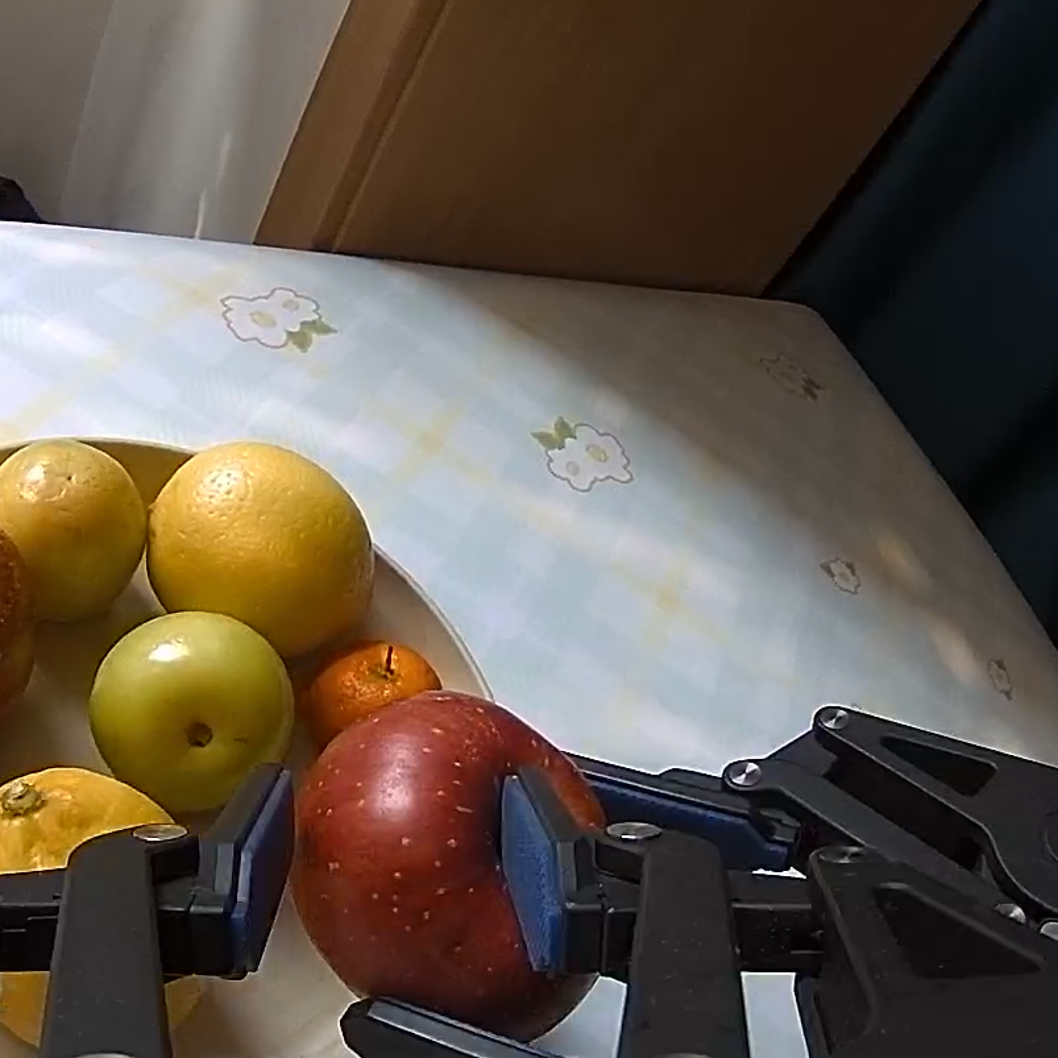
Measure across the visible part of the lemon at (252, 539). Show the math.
True span ~ 5.9 cm
Edges: (156, 501), (371, 586)
Apparent span = sqrt((371 - 156)**2 + (586 - 501)**2) = 231 px
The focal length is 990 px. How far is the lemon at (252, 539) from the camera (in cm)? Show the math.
Distance from the camera = focal length * true span / apparent span = 990 * 5.9 / 231 = 25.3 cm
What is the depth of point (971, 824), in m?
0.166
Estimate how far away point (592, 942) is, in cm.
10.2
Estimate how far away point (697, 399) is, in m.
0.464
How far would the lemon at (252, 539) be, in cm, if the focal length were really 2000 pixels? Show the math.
Distance from the camera = focal length * true span / apparent span = 2000 * 5.9 / 231 = 51.1 cm
